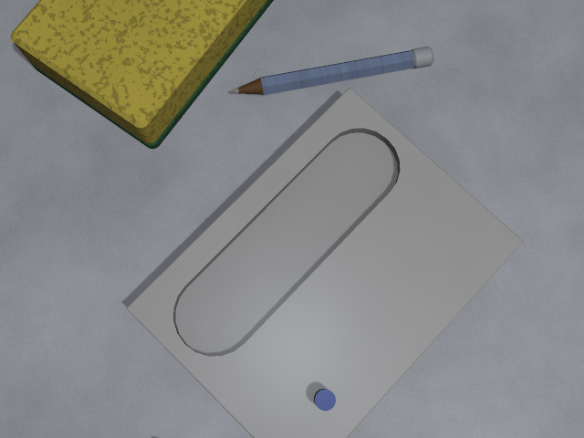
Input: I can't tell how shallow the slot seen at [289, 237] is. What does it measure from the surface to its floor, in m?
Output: 0.005
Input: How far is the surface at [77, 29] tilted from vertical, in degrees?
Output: 90
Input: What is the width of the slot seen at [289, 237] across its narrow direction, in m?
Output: 0.032
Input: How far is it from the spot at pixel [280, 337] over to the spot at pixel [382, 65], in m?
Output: 0.124
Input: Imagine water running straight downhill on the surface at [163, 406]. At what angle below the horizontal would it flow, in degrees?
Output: 0
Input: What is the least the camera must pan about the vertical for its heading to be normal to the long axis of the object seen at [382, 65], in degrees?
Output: 11
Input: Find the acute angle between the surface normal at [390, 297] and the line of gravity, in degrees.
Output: 0
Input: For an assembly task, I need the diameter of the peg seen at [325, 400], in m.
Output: 0.008
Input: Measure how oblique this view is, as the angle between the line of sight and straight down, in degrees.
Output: 13
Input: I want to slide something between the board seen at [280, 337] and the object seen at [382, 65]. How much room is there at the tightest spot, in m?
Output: 0.007
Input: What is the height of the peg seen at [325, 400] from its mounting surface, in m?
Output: 0.009
